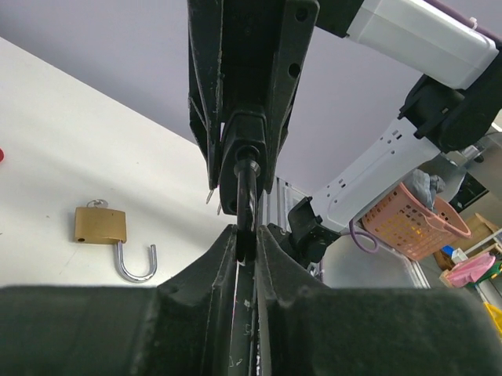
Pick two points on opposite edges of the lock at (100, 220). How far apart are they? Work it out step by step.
True size ≈ 5.3 cm
Edge pixels: (100, 207), (100, 244)
Size in pixels = 244 - 207 = 37 px
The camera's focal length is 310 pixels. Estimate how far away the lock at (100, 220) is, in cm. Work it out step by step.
Depth = focal length * true size / size in pixels = 310 * 5.3 / 37 = 44.4 cm
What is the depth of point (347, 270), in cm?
71.6
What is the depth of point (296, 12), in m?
0.187
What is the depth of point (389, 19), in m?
0.289
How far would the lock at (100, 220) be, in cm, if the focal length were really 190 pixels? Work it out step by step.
Depth = focal length * true size / size in pixels = 190 * 5.3 / 37 = 27.2 cm
